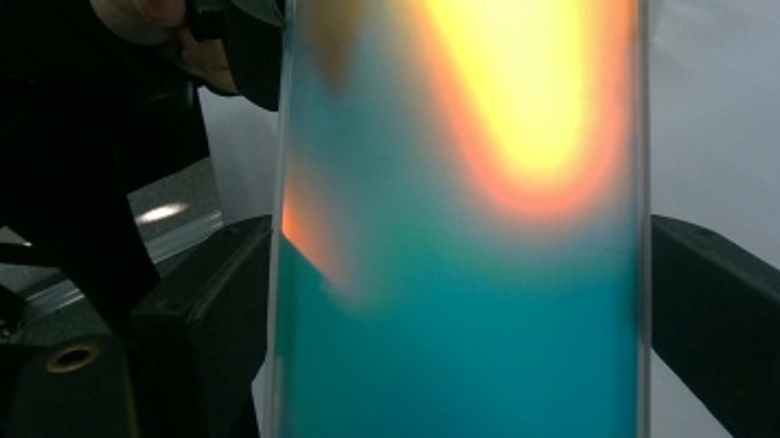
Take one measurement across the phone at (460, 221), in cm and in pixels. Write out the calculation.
Actual span ≈ 6.5 cm
Edge pixels: (274, 221), (649, 221)
Span in pixels = 649 − 274 = 375 px
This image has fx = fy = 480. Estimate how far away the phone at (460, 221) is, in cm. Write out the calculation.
Distance from the camera = focal length × actual span ÷ span in pixels = 480 × 6.5 ÷ 375 = 8.3 cm
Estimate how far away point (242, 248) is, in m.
0.07
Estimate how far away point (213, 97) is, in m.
0.48
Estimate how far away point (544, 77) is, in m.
0.08
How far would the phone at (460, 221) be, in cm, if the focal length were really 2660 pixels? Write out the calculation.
Distance from the camera = focal length × actual span ÷ span in pixels = 2660 × 6.5 ÷ 375 = 46.1 cm
